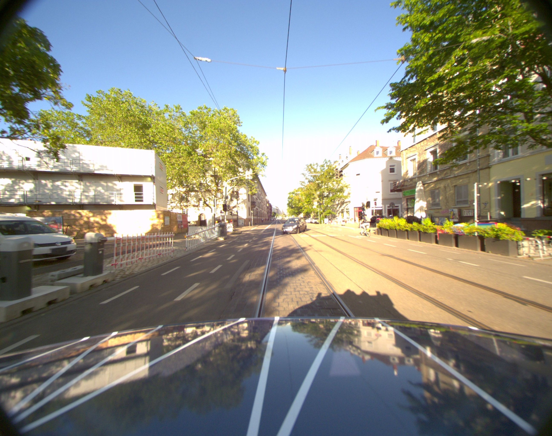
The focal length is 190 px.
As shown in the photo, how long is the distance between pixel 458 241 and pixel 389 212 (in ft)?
115

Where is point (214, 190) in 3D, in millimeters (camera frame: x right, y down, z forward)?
(-11723, -5562, 36577)

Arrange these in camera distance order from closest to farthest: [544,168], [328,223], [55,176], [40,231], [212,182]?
[40,231]
[544,168]
[55,176]
[212,182]
[328,223]

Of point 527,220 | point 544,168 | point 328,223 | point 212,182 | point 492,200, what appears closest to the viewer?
point 544,168

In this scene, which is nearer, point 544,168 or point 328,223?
point 544,168

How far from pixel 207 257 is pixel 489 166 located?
18.9 meters

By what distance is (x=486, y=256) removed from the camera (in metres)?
7.43

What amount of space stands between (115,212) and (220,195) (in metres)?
24.1

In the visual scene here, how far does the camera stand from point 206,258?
882cm

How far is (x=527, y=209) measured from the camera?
1141 cm

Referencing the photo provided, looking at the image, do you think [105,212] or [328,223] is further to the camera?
[328,223]

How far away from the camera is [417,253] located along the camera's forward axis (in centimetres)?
812

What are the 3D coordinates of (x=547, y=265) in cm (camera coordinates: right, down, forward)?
(814, 137, 584)

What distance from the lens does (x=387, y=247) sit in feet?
31.8

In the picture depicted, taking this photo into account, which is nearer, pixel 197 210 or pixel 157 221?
pixel 157 221

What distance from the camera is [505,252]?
6958mm

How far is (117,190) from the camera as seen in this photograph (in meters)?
19.0

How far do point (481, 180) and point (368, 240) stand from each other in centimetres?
957

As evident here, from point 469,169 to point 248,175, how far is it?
60.2ft

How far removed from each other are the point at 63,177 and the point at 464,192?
113 feet

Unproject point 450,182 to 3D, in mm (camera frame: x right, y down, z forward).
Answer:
(14604, -3130, 16323)

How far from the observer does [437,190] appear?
17775mm

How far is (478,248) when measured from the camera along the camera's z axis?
7.90m
